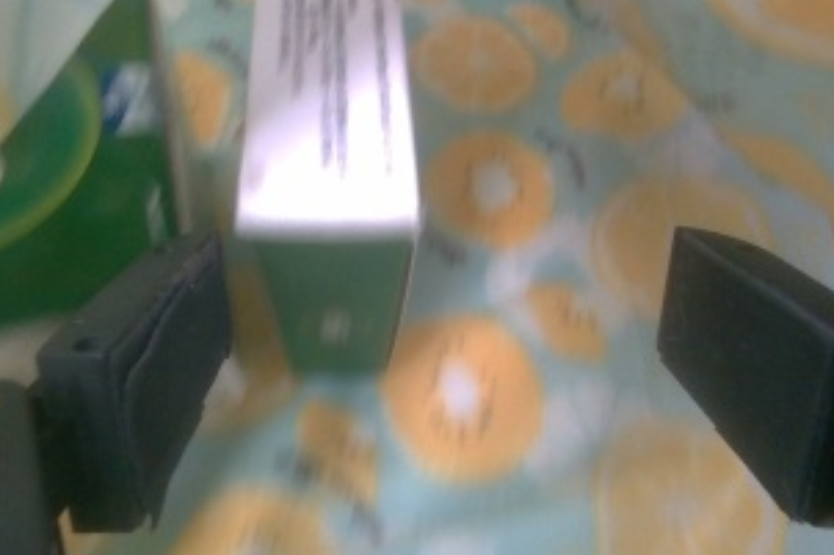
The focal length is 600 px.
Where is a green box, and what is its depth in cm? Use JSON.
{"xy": [335, 172], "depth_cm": 9.6}
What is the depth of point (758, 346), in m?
0.077
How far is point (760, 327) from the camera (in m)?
0.076
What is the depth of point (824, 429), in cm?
6.8
